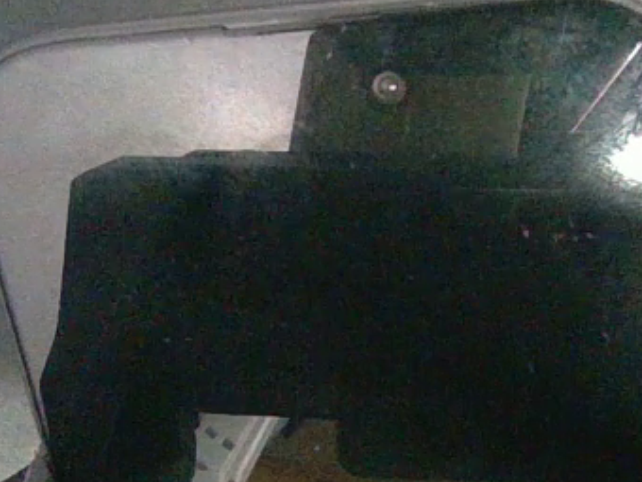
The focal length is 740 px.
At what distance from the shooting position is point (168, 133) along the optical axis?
7.9 centimetres

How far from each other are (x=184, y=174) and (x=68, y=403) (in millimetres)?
31

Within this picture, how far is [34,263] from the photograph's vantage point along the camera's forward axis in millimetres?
85

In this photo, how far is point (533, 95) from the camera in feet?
0.24

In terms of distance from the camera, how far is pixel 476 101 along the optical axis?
0.240 feet

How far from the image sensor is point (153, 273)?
8.2cm

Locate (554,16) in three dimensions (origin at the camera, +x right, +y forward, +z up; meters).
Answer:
(0.022, 0.070, 0.022)

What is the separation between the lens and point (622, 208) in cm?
7.4

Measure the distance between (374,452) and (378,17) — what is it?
0.05 meters

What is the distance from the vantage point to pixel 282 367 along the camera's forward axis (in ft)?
0.27

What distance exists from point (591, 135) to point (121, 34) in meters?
0.05

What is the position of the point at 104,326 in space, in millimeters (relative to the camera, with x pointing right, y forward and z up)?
(-24, 85, -10)

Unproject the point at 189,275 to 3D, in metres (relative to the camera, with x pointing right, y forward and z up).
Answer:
(-0.014, 0.082, -0.004)

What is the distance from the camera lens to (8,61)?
8.2 centimetres

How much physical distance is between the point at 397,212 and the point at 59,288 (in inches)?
1.53

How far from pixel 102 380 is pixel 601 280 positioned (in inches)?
2.22

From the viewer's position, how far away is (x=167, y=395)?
0.280ft

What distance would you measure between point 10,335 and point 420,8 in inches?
4.68
